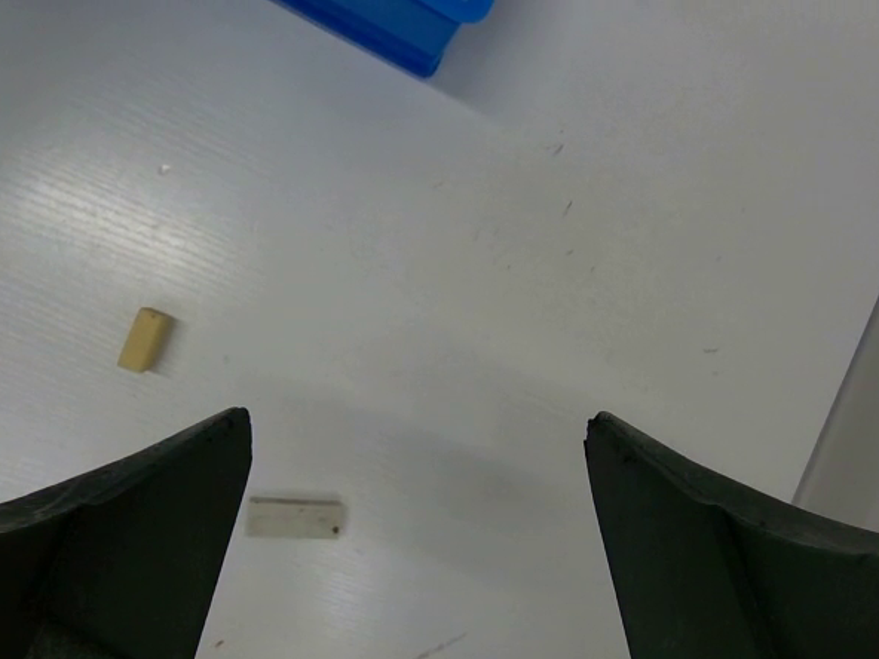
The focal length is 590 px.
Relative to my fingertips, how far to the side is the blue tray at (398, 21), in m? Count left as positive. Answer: +0.017
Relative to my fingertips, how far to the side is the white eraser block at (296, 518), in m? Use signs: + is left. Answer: +0.078
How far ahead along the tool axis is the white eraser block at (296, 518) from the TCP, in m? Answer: 0.061
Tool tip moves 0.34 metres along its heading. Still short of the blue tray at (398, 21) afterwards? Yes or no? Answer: no
